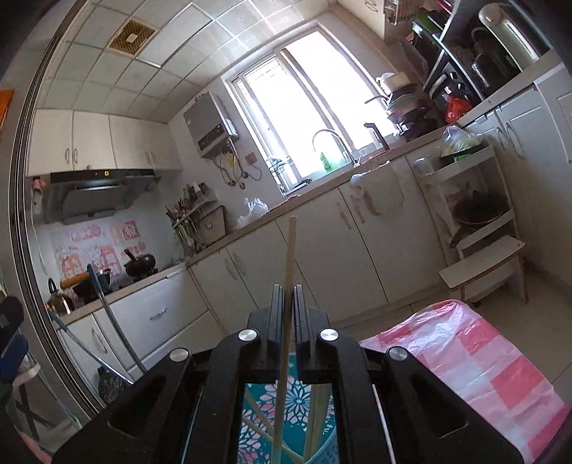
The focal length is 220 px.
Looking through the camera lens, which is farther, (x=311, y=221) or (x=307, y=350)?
(x=311, y=221)

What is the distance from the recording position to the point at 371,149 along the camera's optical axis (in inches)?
57.33

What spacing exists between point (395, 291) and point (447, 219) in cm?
45.9

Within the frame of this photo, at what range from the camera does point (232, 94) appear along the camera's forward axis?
1.68 m

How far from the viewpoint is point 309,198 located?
1089 millimetres

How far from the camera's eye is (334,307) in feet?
3.84

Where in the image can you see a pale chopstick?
(290, 250)

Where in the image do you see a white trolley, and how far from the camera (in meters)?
(476, 214), 0.678 meters

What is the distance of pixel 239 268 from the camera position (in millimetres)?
1310

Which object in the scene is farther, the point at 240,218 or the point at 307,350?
the point at 240,218

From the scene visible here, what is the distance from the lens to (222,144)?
166.2 centimetres

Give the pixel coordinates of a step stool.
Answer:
[483, 268]

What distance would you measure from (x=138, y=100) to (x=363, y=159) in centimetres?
202.4

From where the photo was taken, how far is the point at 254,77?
167.9 cm

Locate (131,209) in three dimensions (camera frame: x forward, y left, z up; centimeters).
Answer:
(168.7, 148.1, 28.1)

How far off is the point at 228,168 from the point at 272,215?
2.913ft

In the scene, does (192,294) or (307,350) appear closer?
(307,350)

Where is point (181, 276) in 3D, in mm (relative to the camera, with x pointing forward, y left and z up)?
(1359, 723, -250)

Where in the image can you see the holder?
(328, 454)

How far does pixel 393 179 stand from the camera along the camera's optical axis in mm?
820

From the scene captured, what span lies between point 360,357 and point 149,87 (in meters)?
2.22
